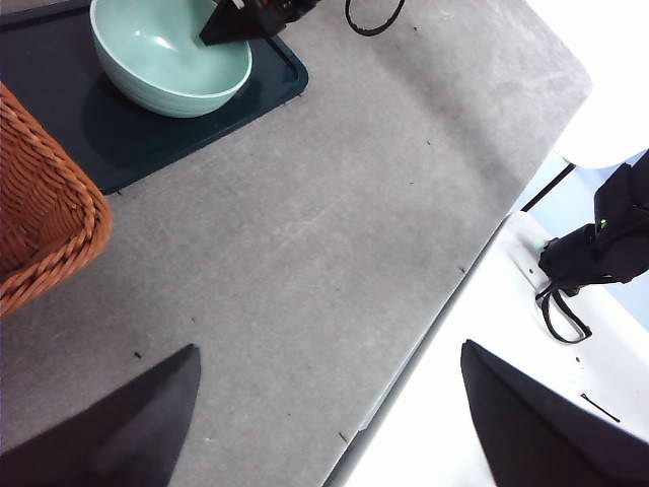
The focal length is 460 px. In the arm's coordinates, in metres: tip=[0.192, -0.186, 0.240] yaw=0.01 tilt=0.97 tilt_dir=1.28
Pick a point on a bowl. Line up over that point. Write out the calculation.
Bowl: pixel (154, 56)
Going straight down, the gripper lands at: (198, 458)
Error right in the image ~ -0.087 m
Error up in the image ~ 0.317 m
Image right, in the arm's axes = (cos(yaw), sin(yaw)) = (cos(0.01), sin(0.01)) = (1.000, 0.010)
Image up, in the arm's axes = (-sin(yaw), cos(yaw)) = (-0.010, 1.000)
Move = error right * image right + error up * image up = -0.087 * (1.000, 0.010) + 0.317 * (-0.010, 1.000) = (-0.090, 0.316) m
Target = tip + move = (0.192, -0.186) + (-0.090, 0.316) = (0.102, 0.130) m
Distance to move = sqrt((-0.090)**2 + 0.316**2) = 0.329 m
Lined up already (within 0.02 m)? 0.329 >= 0.02, so no
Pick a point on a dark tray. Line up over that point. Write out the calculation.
Dark tray: pixel (120, 142)
Going straight down, the gripper lands at: (198, 458)
Error right in the image ~ -0.094 m
Error up in the image ~ 0.219 m
Image right, in the arm's axes = (cos(yaw), sin(yaw)) = (cos(0.01), sin(0.01)) = (1.000, 0.010)
Image up, in the arm's axes = (-sin(yaw), cos(yaw)) = (-0.010, 1.000)
Move = error right * image right + error up * image up = -0.094 * (1.000, 0.010) + 0.219 * (-0.010, 1.000) = (-0.096, 0.218) m
Target = tip + move = (0.192, -0.186) + (-0.096, 0.218) = (0.096, 0.032) m
Distance to move = sqrt((-0.096)**2 + 0.218**2) = 0.238 m
Lined up already (within 0.02 m)? 0.238 >= 0.02, so no
